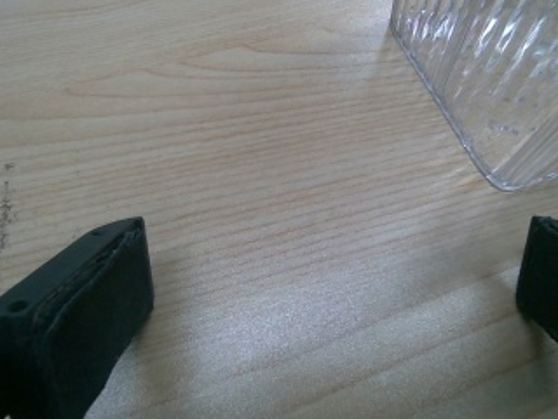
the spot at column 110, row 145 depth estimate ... 4.9 in
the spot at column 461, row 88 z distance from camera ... 4.5 in
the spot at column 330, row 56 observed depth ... 5.5 in
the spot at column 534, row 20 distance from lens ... 3.3 in
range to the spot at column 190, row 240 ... 4.3 in
